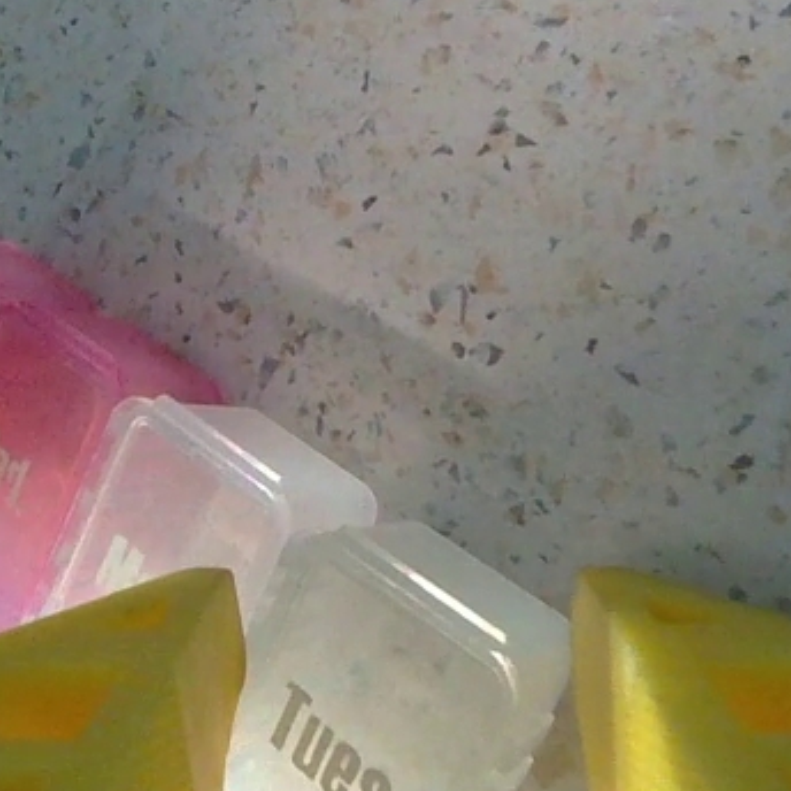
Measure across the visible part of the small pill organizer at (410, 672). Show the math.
Real size ≈ 3.4 cm
Edges: (249, 671), (569, 671)
Size in the image = 569 - 249 = 320 px
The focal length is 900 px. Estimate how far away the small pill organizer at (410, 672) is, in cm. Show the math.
Depth = focal length × real size / size in the image = 900 × 3.4 / 320 = 9.6 cm
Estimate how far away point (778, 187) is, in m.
0.097
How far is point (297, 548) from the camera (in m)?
0.097
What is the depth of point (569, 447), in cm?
10.4
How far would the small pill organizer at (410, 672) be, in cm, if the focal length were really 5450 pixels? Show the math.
Depth = focal length × real size / size in the image = 5450 × 3.4 / 320 = 57.9 cm
